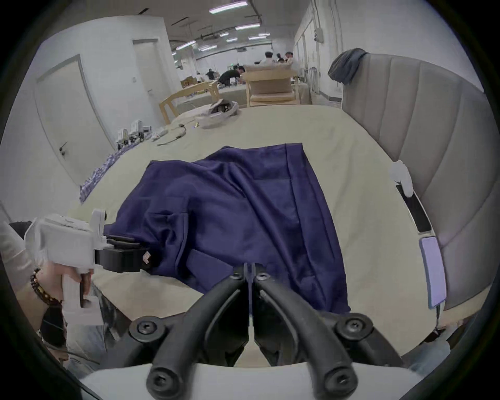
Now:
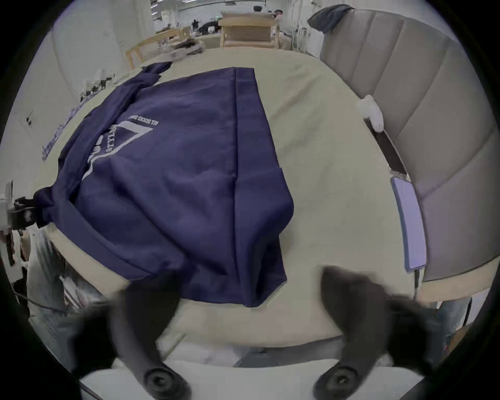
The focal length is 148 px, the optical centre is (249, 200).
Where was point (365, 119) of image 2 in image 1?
[397, 186]
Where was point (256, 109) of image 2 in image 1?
[320, 204]
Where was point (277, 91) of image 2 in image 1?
[328, 173]
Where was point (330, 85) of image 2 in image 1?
[363, 148]
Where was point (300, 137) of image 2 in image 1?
[355, 227]
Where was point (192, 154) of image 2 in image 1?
[279, 253]
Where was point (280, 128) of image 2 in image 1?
[340, 220]
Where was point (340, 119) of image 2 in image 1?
[380, 195]
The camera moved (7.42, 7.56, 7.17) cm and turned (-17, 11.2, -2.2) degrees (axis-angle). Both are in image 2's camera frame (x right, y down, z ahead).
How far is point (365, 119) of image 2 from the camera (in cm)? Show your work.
In image 1: (397, 186)
Lens distortion: too large to triangulate
Estimated depth ≈ 25.2 cm
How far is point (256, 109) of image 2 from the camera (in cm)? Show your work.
In image 1: (320, 204)
Lens distortion: too large to triangulate
Estimated depth ≈ 21.1 cm
